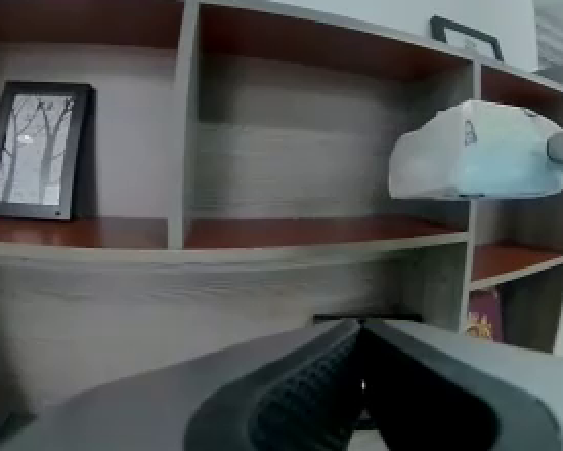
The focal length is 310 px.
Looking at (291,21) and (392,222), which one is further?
(392,222)

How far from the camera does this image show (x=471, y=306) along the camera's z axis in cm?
43.9

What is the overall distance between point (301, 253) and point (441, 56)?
0.26 m

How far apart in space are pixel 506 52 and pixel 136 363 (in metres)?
0.79

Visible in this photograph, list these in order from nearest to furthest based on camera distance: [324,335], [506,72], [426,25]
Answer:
[324,335]
[506,72]
[426,25]

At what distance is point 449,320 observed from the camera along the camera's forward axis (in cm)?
35.6

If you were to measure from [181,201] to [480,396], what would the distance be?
0.768 ft

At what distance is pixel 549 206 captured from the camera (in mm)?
405

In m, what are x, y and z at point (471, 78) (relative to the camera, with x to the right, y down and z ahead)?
(0.214, -0.164, 0.281)

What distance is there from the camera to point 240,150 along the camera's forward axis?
0.38 m

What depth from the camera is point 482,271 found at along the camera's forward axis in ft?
1.18

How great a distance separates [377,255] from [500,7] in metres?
0.53

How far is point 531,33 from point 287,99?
557 mm

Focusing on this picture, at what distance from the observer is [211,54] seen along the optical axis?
343 mm

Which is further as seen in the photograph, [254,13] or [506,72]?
[506,72]

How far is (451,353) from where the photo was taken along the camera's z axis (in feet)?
0.27

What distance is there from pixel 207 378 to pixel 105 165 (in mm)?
345

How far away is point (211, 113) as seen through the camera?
1.183 feet

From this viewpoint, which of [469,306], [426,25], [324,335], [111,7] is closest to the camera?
[324,335]

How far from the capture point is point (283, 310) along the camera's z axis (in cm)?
43.0

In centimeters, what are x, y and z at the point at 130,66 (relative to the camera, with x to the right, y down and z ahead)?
(-18.8, -17.8, 33.2)

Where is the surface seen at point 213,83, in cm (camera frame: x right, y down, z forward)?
(-8.7, -16.8, 35.3)
